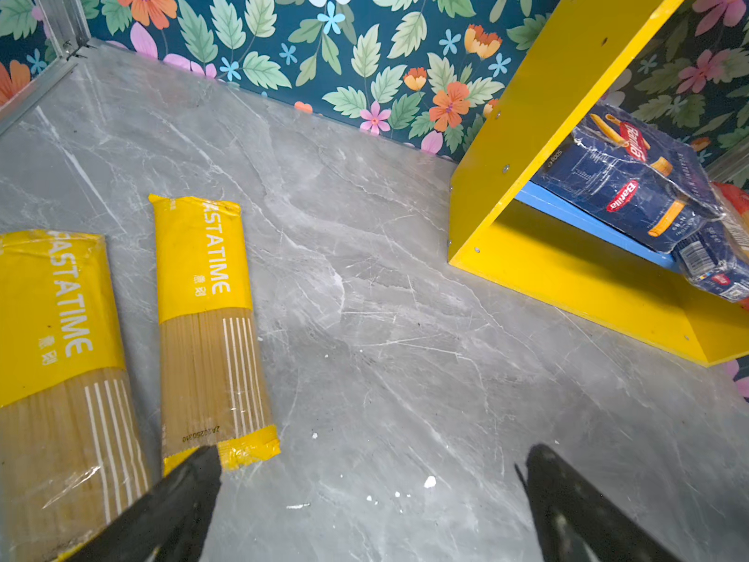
Seen from the camera, the barcode bag at column 217, row 410 lies at a depth of 24.9 centimeters.
The distance from the camera to the label at column 42, row 287 comes out to 25.2 centimeters.
For the fingers to line up with the label at column 42, row 287, the hand should shift 26.5 centimeters to the left.
Relative to the end effector, the barcode bag at column 217, row 410 falls on the left.
